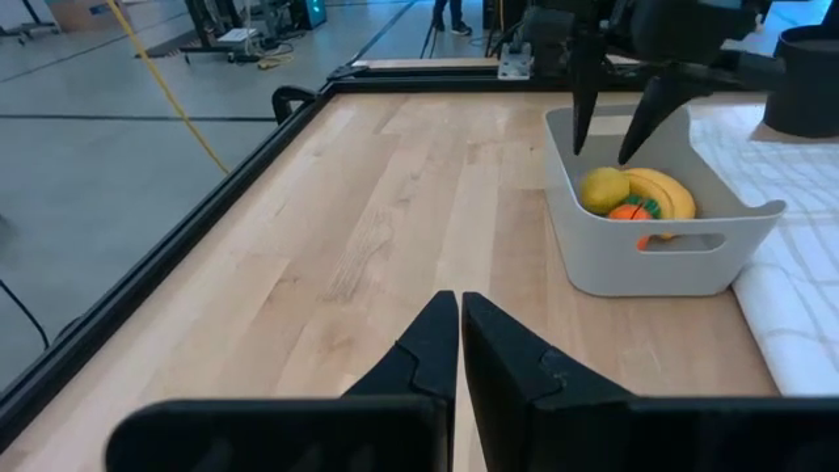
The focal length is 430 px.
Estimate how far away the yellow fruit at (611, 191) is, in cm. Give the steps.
Real size ≈ 4.1 cm
Edges: (581, 191), (628, 191)
Apparent size = 628 - 581 = 47 px
Distance = focal length · real size / apparent size = 430 · 4.1 / 47 = 37.5 cm
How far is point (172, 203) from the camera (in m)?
2.306
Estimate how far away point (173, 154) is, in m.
2.798
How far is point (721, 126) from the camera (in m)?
0.545
